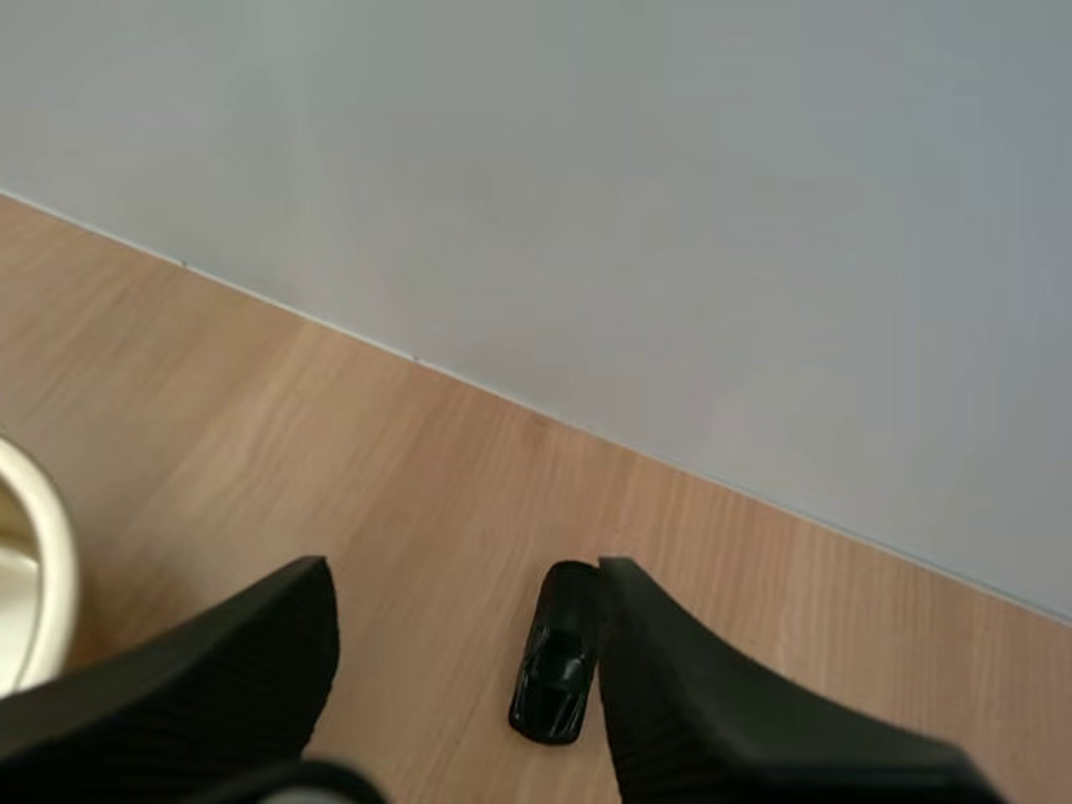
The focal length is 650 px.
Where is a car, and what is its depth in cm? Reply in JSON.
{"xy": [556, 674], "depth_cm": 23.7}
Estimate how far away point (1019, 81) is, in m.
0.144
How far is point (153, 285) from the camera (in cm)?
33.9
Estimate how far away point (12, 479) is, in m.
0.197
